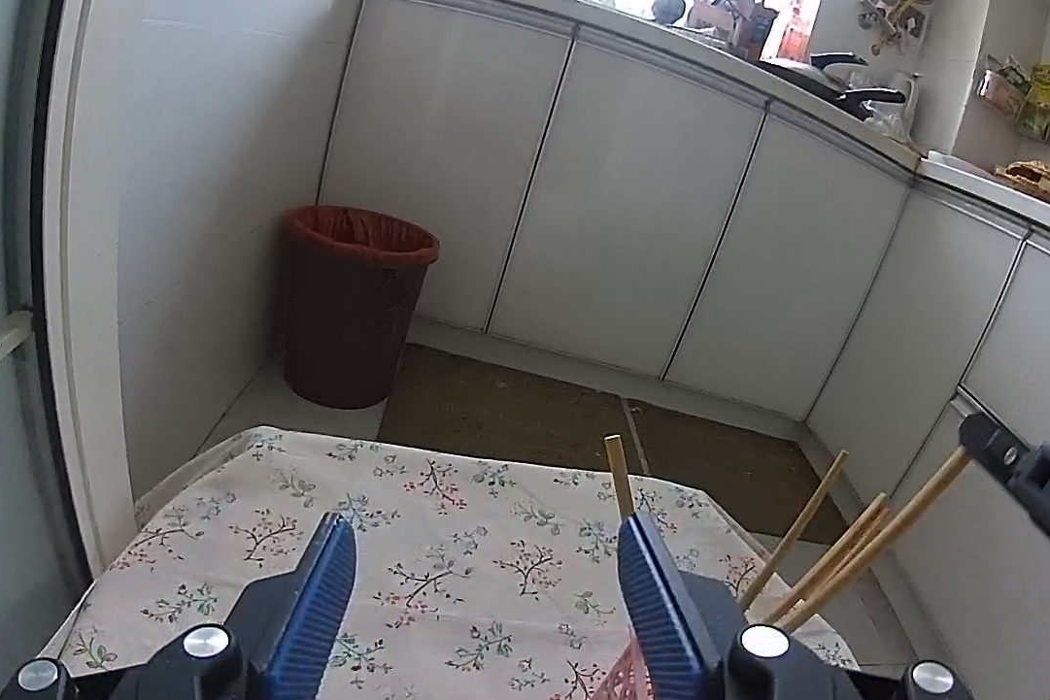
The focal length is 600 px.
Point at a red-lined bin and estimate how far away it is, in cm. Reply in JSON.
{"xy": [356, 308], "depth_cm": 92.4}
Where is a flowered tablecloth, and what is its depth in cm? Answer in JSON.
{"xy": [434, 521], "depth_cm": 46.4}
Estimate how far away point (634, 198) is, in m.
1.093
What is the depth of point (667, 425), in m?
1.281
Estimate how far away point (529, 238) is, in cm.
114.1
